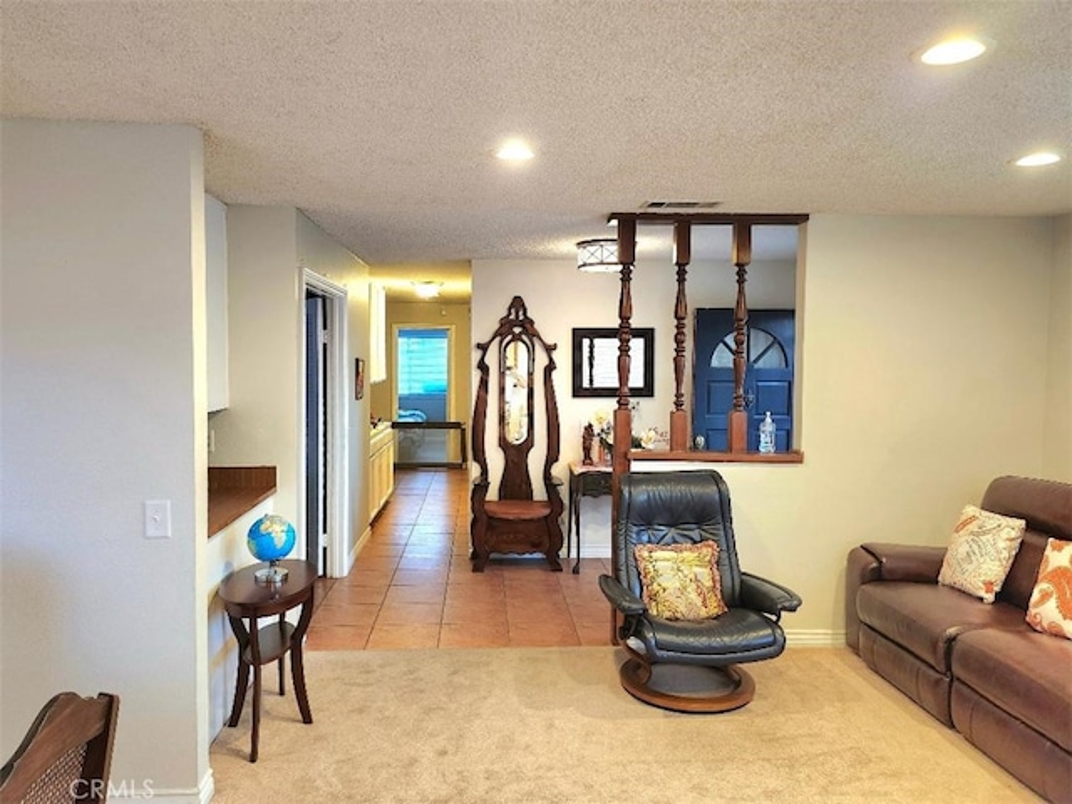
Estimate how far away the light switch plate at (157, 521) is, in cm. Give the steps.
Edges: (157, 499), (157, 539)
Physical size ≈ 13.8 cm
Size in pixels = 539 − 499 = 40 px
Focal length ≈ 730 px
Distance = focal length × physical size ÷ size in pixels = 730 × 13.8 ÷ 40 = 251.8 cm
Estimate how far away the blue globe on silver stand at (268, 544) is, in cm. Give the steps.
Edges: (271, 514), (271, 583)
Physical size ≈ 29.6 cm
Size in pixels = 583 − 514 = 69 px
Distance = focal length × physical size ÷ size in pixels = 730 × 29.6 ÷ 69 = 313.2 cm
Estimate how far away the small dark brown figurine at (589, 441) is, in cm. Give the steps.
Edges: (589, 422), (587, 466)
Physical size ≈ 35.9 cm
Size in pixels = √((589 − 587)² + (466 − 422)²) = 44 px
Distance = focal length × physical size ÷ size in pixels = 730 × 35.9 ÷ 44 = 595.6 cm
